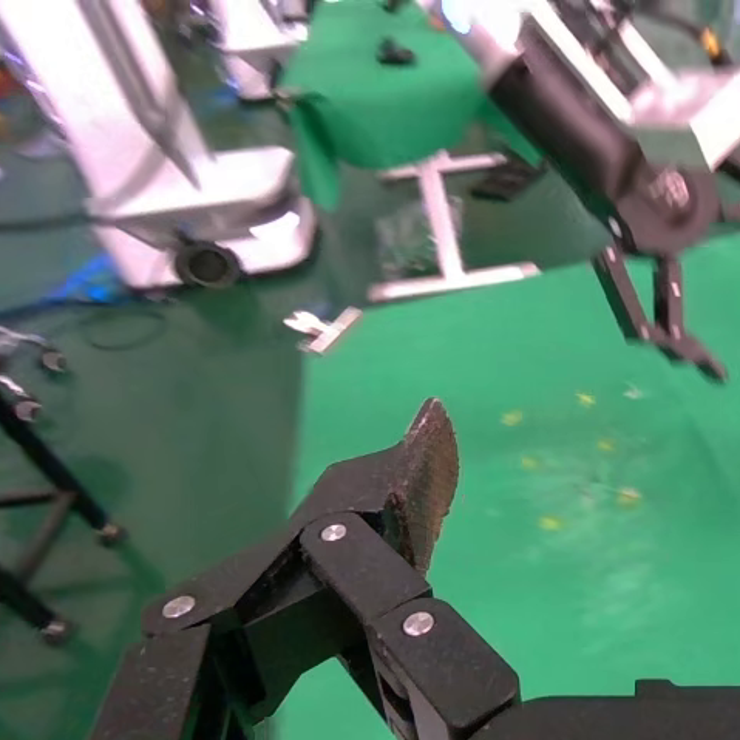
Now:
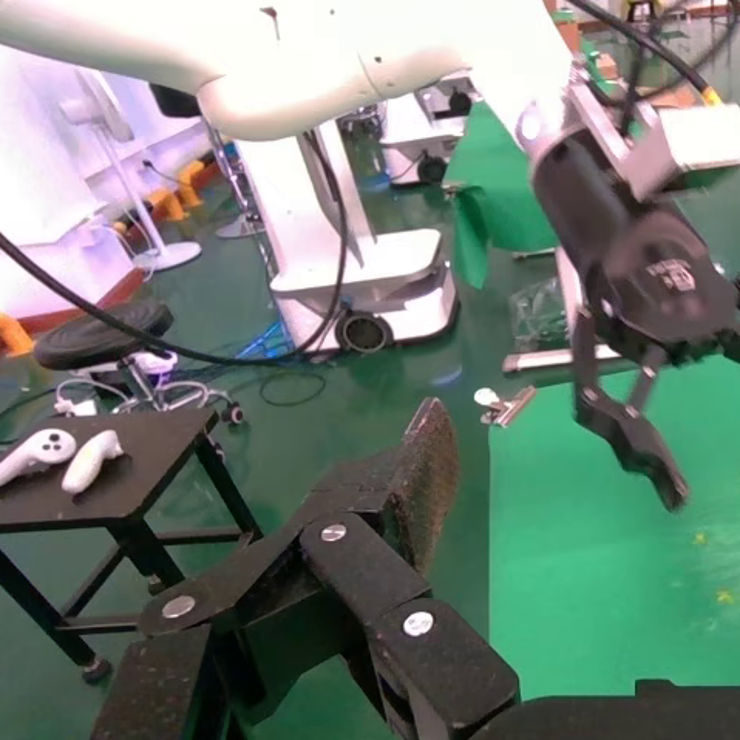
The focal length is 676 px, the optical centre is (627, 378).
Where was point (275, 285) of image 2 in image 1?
[92, 211]
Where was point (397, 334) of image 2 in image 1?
[247, 265]
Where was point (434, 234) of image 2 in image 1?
[284, 152]
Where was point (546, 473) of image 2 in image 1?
[360, 400]
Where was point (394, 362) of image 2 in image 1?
[247, 296]
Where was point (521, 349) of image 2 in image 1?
[388, 278]
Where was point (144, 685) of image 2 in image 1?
on the gripper
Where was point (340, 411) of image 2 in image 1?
[185, 352]
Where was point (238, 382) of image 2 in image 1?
[54, 324]
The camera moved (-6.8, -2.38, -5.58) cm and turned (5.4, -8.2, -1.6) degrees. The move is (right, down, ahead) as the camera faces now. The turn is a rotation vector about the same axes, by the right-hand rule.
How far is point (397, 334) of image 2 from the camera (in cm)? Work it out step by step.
Same point in image 1: (247, 265)
Lens distortion: small
Without the rotation = (247, 265) rotated by (-5.4, 8.2, 1.6) degrees = (371, 326)
Parallax in x = 371 - 397 = -26 px
Pixels from centre = 371 - 627 = -256 px
Depth = (focal length * move right - pixels from centre * move ahead) / parallax = (676 * (-6.8) - (-256) * (-5.58)) / (-26) = (-4596.8 - 1428.48) / (-26) = -6025.28 / (-26) = 231.7 cm
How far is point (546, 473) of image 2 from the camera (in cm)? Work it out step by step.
Same point in image 1: (360, 400)
Lens distortion: small
Without the rotation = (360, 400) rotated by (-5.4, 8.2, 1.6) degrees = (464, 456)
Parallax in x = 464 - 546 = -82 px
Pixels from centre = 464 - 627 = -163 px
Depth = (focal length * move right - pixels from centre * move ahead) / parallax = (676 * (-6.8) - (-163) * (-5.58)) / (-82) = (-4596.8 - 909.54) / (-82) = -5506.34 / (-82) = 67.2 cm
